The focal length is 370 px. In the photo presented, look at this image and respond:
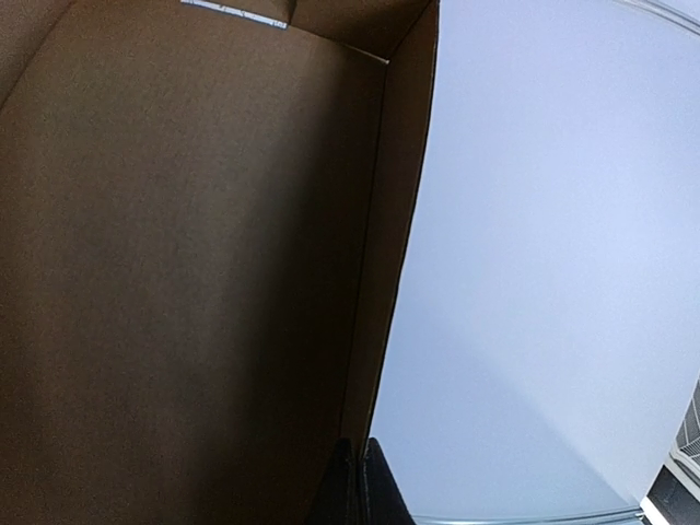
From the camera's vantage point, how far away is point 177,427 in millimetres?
137

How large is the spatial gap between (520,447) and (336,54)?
30.77 inches

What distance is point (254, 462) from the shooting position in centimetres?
13.9

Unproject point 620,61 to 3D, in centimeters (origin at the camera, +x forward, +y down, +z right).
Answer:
(54.6, -40.4, 54.7)

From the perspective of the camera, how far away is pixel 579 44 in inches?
21.81

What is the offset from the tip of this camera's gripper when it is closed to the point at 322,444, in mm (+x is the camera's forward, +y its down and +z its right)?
(46, 22, -13)

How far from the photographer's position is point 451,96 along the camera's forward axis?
597 millimetres

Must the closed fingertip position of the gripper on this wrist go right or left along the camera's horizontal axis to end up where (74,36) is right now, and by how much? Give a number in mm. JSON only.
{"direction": "left", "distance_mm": 145}

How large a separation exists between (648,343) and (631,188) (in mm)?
327

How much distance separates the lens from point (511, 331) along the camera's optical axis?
632 millimetres

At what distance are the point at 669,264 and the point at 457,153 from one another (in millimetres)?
516

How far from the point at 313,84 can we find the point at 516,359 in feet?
2.09

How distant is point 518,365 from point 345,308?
0.61 m

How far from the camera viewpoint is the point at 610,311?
0.61 metres

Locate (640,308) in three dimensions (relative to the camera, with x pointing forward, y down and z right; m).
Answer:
(0.598, 0.099, 0.586)

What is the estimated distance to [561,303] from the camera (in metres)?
0.62

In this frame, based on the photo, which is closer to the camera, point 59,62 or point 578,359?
point 59,62

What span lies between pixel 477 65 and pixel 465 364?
1.795 feet

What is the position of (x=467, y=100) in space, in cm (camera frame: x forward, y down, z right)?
(59.4, -28.2, 20.3)

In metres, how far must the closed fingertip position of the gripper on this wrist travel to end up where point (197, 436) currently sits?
0.08

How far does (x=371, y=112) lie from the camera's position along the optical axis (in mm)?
161

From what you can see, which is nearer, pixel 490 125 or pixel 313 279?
pixel 313 279

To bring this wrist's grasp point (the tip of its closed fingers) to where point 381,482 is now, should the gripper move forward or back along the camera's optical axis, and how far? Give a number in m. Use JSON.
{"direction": "back", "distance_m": 0.024}

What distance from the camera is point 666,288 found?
0.59 metres

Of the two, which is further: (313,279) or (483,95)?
(483,95)
